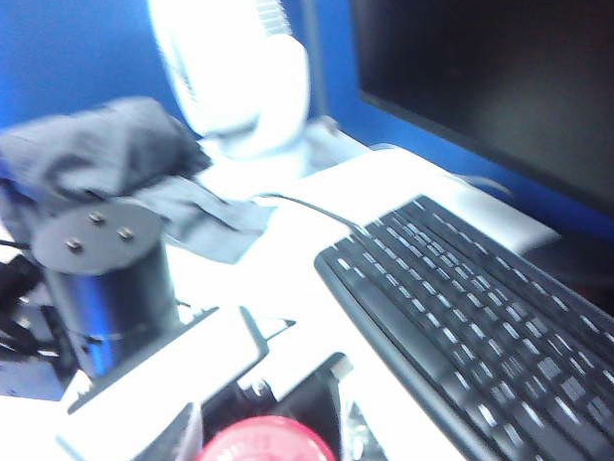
Measured from the camera, the farther of the point at (411, 284) and the keyboard at (486, 343) is the point at (411, 284).
From the point at (204, 192) to the keyboard at (486, 343) it is 14.6 inches.
Relative to the camera, the point at (513, 248) sits at a depth of 18.3 inches.
The direct distance between the point at (241, 118) and the point at (488, 193) works out to 13.5 inches.
Of the point at (204, 192) and the point at (401, 221), the camera is closer to the point at (401, 221).
